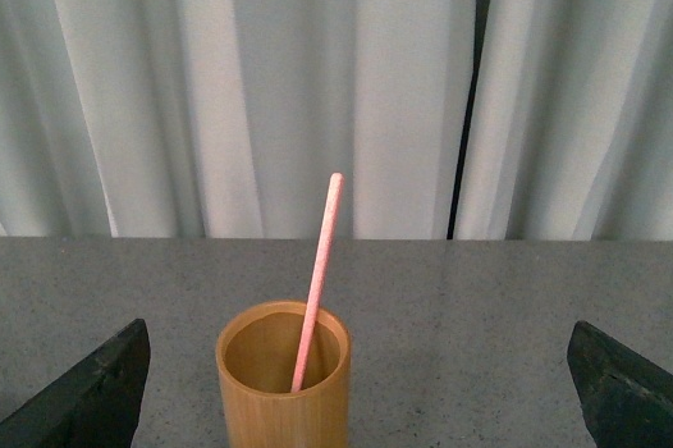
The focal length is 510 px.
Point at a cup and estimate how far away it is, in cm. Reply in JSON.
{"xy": [288, 437], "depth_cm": 28.8}
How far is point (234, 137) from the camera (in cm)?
58.3
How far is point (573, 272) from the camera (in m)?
0.583
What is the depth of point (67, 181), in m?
0.695
